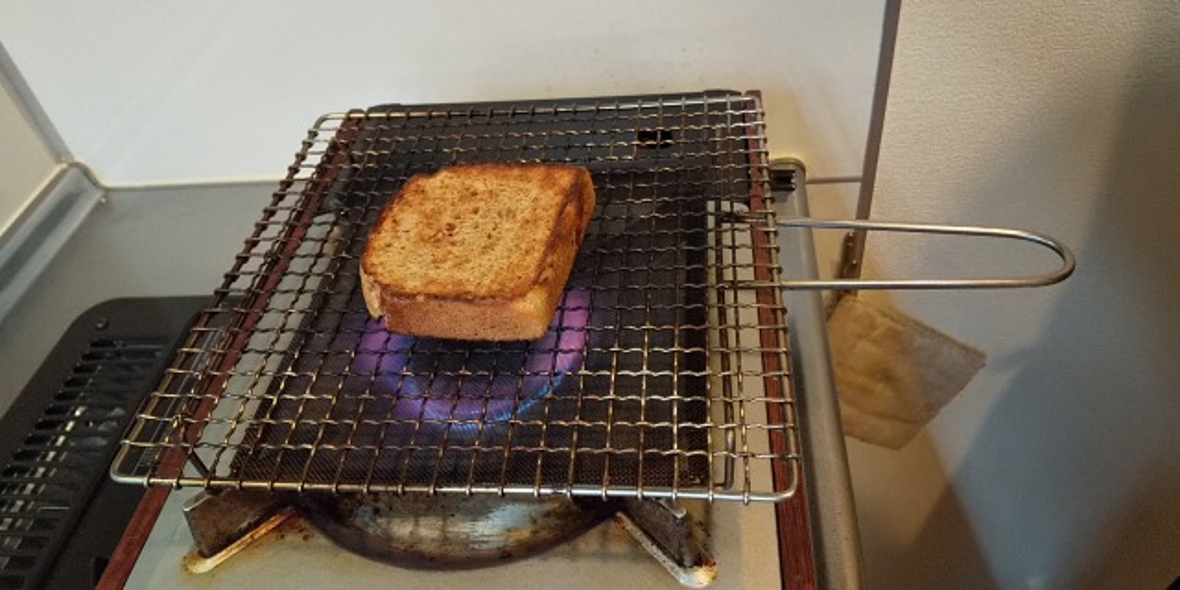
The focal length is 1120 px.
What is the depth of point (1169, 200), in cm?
52.9
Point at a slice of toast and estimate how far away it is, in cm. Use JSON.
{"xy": [476, 249], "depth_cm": 46.8}
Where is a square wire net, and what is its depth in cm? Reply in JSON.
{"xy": [500, 408], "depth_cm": 41.5}
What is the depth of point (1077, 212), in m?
0.568
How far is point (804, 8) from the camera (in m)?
0.563
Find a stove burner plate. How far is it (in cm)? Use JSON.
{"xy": [450, 528], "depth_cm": 42.1}
